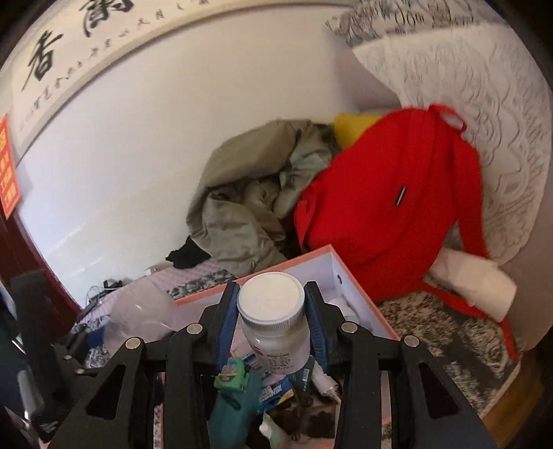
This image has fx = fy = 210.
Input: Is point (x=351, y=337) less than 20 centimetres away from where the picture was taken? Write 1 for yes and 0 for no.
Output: 1
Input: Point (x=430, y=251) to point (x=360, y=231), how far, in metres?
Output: 0.161 metres
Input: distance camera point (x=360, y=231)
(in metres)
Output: 0.393 metres
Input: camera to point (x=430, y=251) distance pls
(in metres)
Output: 0.345 metres
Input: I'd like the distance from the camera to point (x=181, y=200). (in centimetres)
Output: 76.4 centimetres
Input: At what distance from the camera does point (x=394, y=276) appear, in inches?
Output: 15.1 inches
